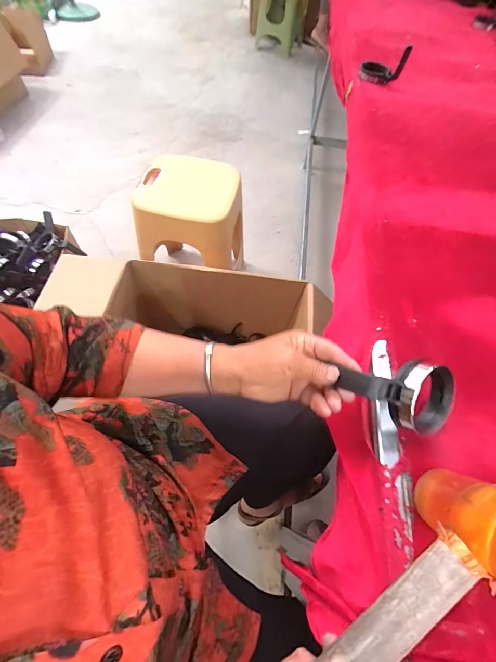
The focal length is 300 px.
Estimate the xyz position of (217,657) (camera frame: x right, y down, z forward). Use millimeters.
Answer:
(-35, 372, 342)

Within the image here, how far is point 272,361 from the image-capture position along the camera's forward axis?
0.290 m

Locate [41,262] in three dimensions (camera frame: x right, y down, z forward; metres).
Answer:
(-0.544, -0.181, 0.791)

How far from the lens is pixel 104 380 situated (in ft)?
1.015

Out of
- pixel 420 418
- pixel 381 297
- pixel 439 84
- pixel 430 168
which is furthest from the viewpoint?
pixel 439 84

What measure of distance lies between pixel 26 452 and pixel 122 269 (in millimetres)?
761

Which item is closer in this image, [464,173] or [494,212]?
[494,212]

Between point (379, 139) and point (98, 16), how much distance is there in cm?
247.6

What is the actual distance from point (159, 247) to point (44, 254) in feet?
1.605

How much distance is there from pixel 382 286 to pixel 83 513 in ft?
1.347

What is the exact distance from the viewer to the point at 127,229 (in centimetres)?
140.4

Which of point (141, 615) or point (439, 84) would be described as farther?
point (439, 84)

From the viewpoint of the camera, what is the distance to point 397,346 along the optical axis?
1.204 feet

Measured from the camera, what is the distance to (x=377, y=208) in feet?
1.624

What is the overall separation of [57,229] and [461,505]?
103.9cm

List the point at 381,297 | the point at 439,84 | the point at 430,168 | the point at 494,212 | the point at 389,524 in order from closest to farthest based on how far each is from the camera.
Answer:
the point at 389,524 → the point at 381,297 → the point at 494,212 → the point at 430,168 → the point at 439,84

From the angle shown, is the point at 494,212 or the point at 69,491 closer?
the point at 69,491

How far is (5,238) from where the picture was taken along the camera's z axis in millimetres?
778

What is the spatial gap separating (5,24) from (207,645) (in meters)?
2.530

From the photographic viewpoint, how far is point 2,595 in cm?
15.9

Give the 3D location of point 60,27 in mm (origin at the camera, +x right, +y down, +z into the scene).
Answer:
(-1163, -1873, 1860)

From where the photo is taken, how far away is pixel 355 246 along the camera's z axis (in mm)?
508

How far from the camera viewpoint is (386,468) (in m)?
0.293
